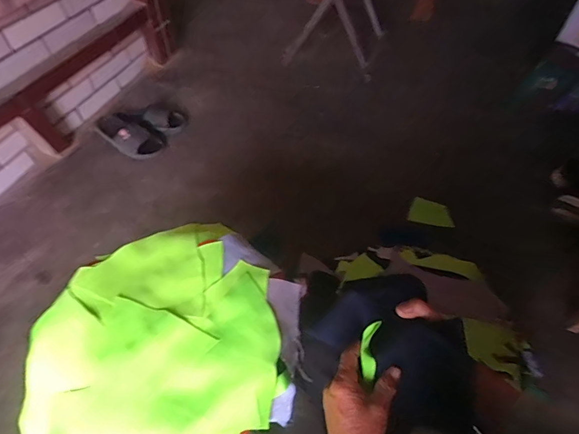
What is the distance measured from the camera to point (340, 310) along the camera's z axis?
0.523 m

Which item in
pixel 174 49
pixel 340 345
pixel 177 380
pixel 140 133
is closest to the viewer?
pixel 177 380

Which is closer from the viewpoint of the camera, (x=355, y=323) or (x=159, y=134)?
(x=355, y=323)

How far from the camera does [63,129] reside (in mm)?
1469

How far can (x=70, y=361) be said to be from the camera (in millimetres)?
471

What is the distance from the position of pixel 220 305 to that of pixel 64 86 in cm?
130.8

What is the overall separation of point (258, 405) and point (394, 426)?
0.546 feet

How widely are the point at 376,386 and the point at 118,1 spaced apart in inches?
68.02

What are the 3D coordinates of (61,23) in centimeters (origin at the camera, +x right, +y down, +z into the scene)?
(-78.0, -66.2, 129.9)

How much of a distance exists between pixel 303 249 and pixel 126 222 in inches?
29.50

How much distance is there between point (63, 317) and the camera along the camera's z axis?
0.508 meters

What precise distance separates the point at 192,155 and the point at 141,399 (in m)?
1.147

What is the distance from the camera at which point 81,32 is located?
140.7 cm

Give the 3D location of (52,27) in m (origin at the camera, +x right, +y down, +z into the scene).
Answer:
(-0.790, -0.632, 1.266)

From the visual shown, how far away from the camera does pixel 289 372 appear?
50.3cm

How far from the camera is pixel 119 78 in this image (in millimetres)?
1685

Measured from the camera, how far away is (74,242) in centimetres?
110.8

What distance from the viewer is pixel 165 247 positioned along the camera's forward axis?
582mm

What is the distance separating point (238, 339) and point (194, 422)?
0.344 ft

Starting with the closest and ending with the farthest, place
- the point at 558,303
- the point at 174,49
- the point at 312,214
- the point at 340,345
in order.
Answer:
the point at 340,345 → the point at 558,303 → the point at 312,214 → the point at 174,49

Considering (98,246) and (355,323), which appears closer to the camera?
(355,323)

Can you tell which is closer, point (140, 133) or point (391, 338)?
point (391, 338)

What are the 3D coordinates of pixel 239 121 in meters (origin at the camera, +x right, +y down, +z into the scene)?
(-0.247, -0.473, 1.881)
